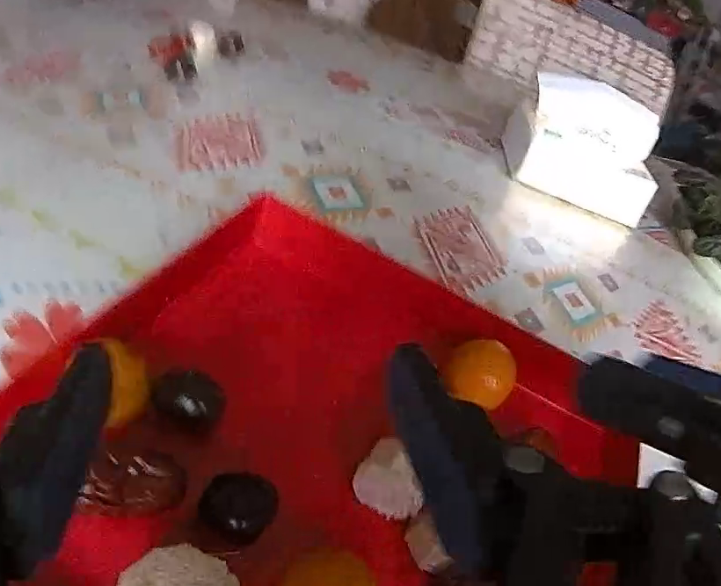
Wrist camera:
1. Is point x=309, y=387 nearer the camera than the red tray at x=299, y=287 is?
yes
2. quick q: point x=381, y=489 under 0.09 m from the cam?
no
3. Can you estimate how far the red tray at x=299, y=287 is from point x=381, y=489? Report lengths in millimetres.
123
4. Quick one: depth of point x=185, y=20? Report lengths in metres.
0.539
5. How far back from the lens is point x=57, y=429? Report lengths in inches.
3.1
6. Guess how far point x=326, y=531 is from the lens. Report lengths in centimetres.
19.2
